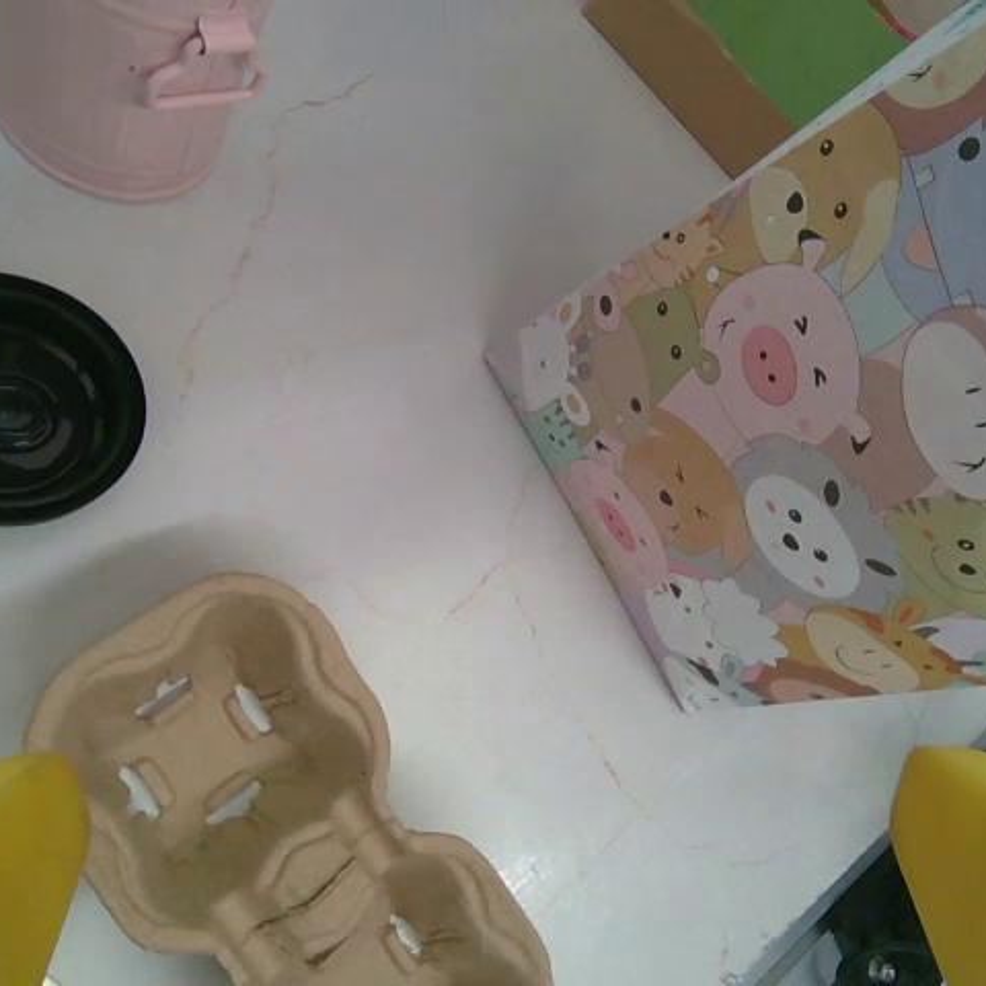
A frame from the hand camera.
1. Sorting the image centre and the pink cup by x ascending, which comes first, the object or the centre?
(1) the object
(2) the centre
(1)
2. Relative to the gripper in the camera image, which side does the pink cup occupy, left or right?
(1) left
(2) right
(1)
